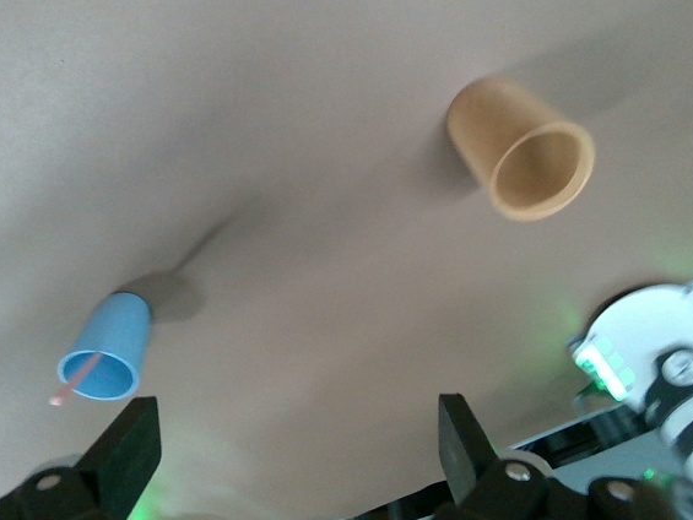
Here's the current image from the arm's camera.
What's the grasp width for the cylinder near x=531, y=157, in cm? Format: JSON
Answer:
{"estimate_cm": 8.8}
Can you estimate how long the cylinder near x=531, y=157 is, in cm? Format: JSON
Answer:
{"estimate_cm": 14.0}
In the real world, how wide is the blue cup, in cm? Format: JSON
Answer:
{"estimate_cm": 7.7}
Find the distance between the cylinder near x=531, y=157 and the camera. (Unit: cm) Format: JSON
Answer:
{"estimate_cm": 43.0}
